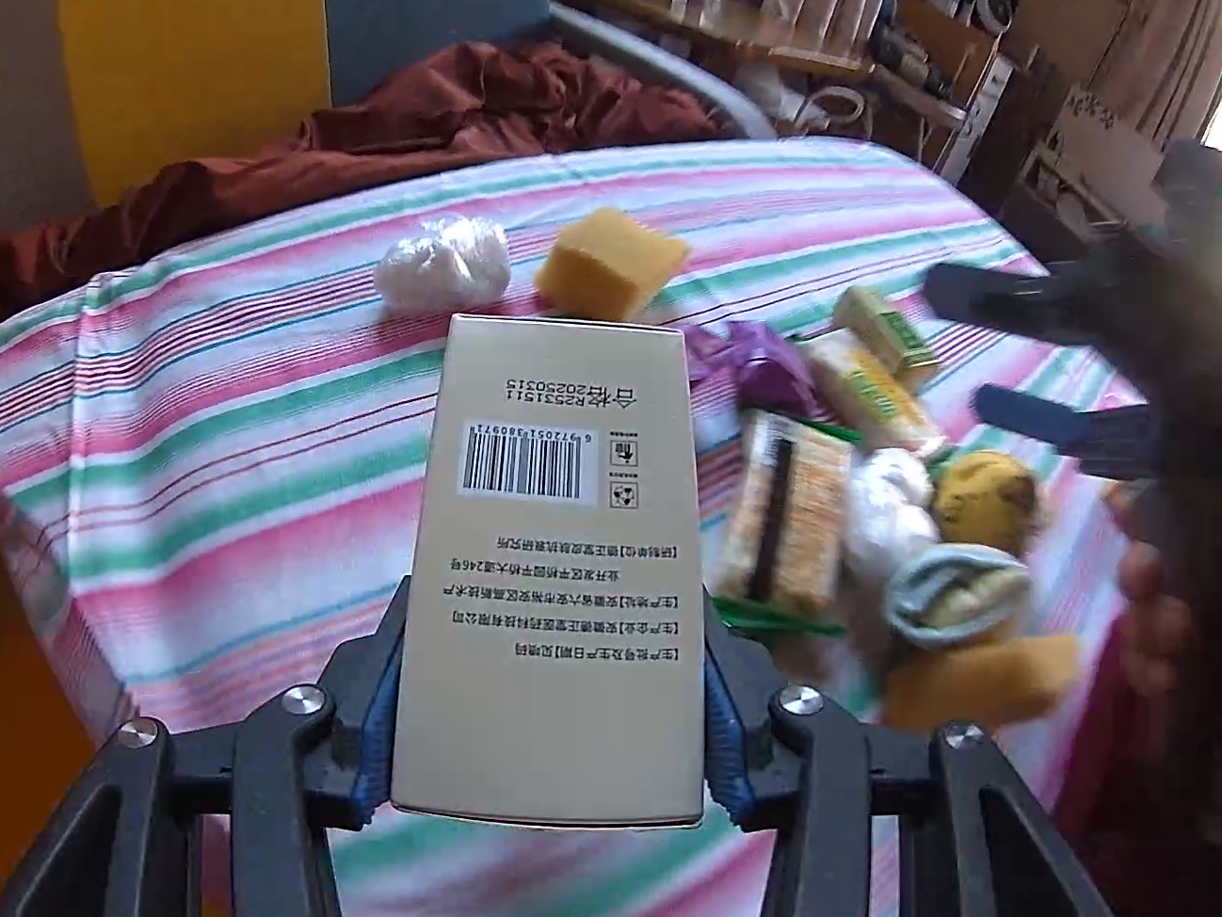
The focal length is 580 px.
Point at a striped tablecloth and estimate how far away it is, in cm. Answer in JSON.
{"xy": [233, 436], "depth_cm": 22.4}
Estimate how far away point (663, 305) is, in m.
0.321
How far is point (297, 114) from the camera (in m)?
0.690
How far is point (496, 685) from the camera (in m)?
0.084
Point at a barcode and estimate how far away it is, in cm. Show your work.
Location: (529, 464)
Endpoints: (461, 457), (595, 467)
Apparent span = sqrt((595 - 461)^2 + (467 - 457)^2) = 134 px
Real span ≈ 2.4 cm
Distance from the camera = focal length * real span / apparent span = 580 * 2.4 / 134 = 10.4 cm
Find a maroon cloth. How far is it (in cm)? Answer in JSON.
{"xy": [422, 124], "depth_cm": 45.6}
